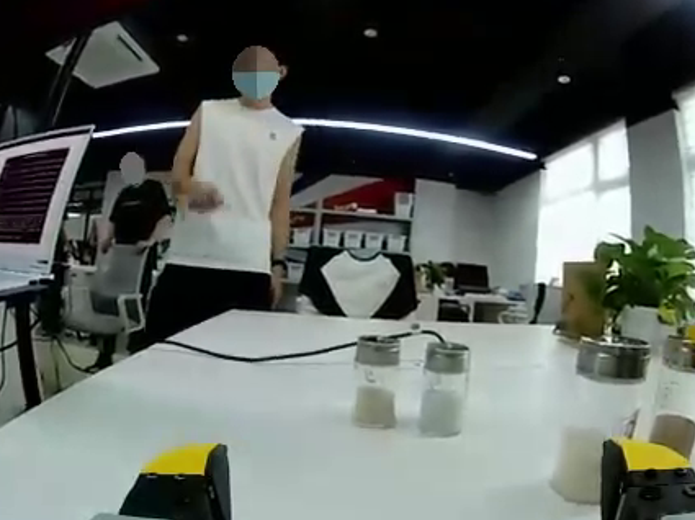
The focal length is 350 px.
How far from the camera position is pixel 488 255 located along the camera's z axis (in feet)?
16.42

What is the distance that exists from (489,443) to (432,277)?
3069 millimetres

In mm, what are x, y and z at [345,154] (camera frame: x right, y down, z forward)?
(-71, -1688, 5360)

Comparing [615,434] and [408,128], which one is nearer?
[615,434]

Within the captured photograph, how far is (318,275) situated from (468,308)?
9.098 feet

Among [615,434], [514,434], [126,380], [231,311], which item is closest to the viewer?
[615,434]

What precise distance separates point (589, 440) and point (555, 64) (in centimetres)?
307.8

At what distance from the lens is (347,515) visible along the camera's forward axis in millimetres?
176

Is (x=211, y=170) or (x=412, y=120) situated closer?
(x=211, y=170)

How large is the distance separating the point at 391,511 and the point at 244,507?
98 millimetres

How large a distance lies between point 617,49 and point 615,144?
3.880 feet

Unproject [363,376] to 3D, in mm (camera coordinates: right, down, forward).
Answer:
(14, 114, 323)

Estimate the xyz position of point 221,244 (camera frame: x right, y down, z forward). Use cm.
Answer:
(-44.1, -6.1, 114.4)

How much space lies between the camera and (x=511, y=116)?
3.25m

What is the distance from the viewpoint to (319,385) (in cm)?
44.8

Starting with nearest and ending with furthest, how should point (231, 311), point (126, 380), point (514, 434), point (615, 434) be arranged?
1. point (615, 434)
2. point (514, 434)
3. point (126, 380)
4. point (231, 311)

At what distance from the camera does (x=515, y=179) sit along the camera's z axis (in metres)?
4.58

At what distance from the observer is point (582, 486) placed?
157mm

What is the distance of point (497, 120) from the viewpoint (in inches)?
133.86

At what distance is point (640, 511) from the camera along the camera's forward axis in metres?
0.04

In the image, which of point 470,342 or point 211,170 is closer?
point 470,342

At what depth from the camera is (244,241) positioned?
3.868 ft

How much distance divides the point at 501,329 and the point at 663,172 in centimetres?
237.8
